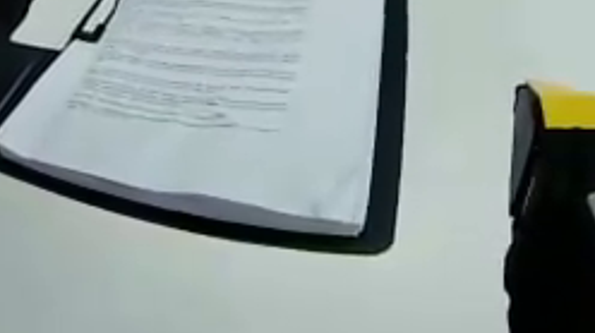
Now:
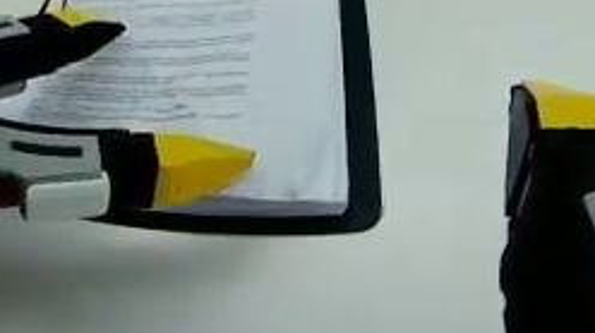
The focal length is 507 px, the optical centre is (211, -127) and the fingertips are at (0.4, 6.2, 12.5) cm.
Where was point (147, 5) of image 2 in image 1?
[198, 15]
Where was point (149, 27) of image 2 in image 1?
[198, 36]
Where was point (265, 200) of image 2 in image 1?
[288, 214]
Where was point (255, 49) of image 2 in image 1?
[299, 69]
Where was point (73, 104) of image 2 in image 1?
[115, 102]
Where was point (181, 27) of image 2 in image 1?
[229, 40]
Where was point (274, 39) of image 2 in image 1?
[318, 61]
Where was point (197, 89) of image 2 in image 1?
[238, 101]
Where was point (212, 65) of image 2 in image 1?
[254, 80]
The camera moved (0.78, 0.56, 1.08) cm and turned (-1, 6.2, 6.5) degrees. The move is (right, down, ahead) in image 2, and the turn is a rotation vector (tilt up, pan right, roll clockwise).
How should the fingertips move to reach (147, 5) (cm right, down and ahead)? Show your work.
In image 1: (198, 15)
Lens distortion: too large to triangulate
Estimated depth ≈ 33.3 cm
Right of the camera ≈ -4.3 cm
Down from the camera ≈ 9.0 cm
From the fingertips = (right, down, depth) - fingertips = (-4.3, 9.0, 33.3) - (0.4, 6.2, 12.5) = (-4.7, 2.8, 20.8) cm
Is that point where the fingertips would close? no
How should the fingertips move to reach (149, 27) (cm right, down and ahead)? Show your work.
In image 1: (198, 36)
Lens distortion: too large to triangulate
Estimated depth ≈ 31.3 cm
Right of the camera ≈ -4.0 cm
Down from the camera ≈ 9.9 cm
From the fingertips = (right, down, depth) - fingertips = (-4.0, 9.9, 31.3) - (0.4, 6.2, 12.5) = (-4.4, 3.7, 18.8) cm
Is that point where the fingertips would close? no
